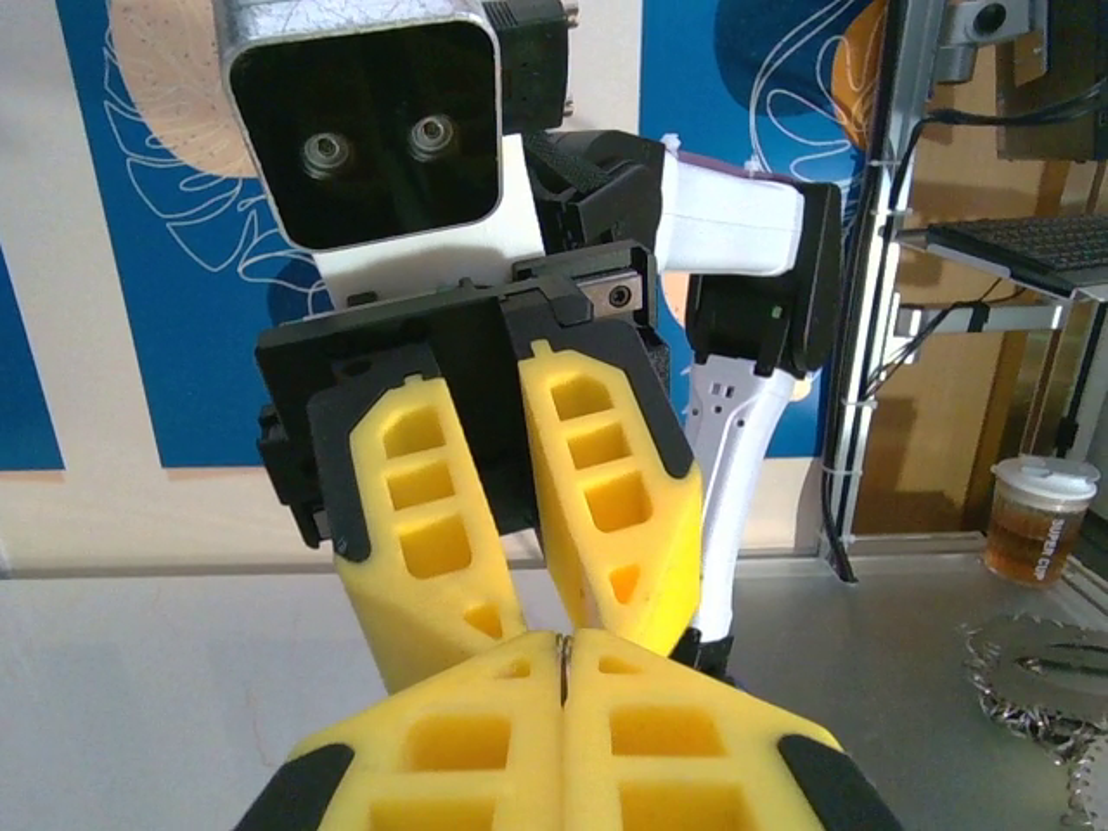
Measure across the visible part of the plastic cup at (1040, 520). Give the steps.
Actual size ≈ 14.1 cm
Edge pixels: (1034, 584), (1047, 460)
Size in the image = √((1047 − 1034)² + (584 − 460)²) = 125 px
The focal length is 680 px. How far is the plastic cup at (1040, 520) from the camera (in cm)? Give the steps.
Distance from the camera = focal length × actual size / size in the image = 680 × 14.1 / 125 = 76.7 cm
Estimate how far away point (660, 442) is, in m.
0.12
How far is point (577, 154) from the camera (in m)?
0.27
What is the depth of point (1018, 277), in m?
0.58
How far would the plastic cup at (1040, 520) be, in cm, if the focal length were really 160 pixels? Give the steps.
Distance from the camera = focal length × actual size / size in the image = 160 × 14.1 / 125 = 18.0 cm
